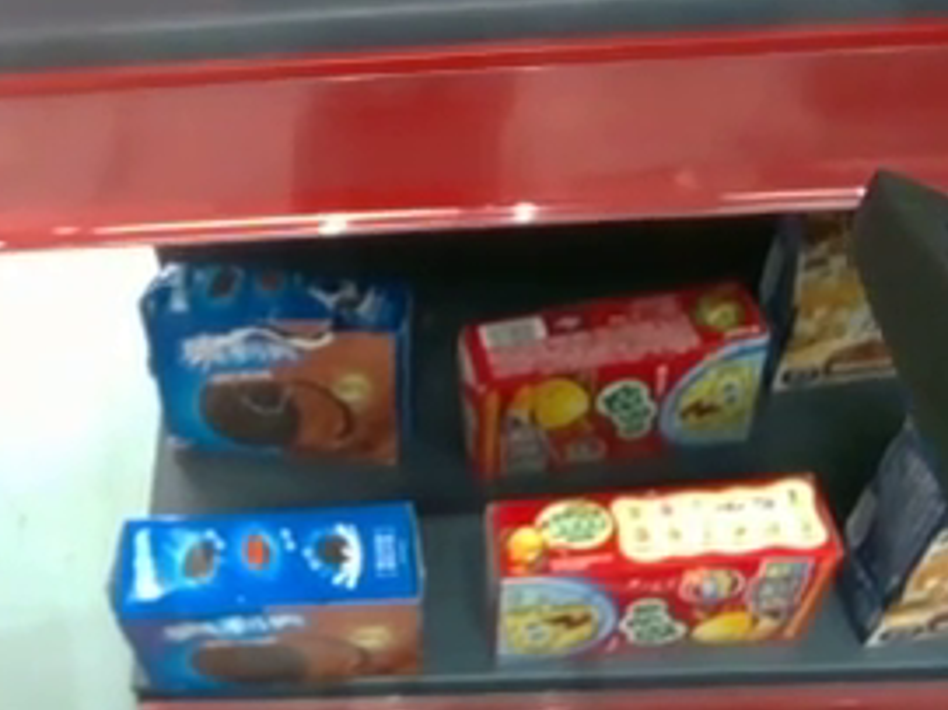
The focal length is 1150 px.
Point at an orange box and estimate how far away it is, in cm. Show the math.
Pixel: (662, 568)
Edges: (495, 583), (840, 554)
Size in pixels = √((840 - 495)² + (583 - 554)²) = 346 px
Physical size ≈ 13.8 cm
Distance from the camera = focal length · physical size / size in pixels = 1150 · 13.8 / 346 = 45.9 cm
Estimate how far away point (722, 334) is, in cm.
52.8
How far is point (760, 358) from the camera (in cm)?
53.5
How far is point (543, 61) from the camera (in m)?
0.226
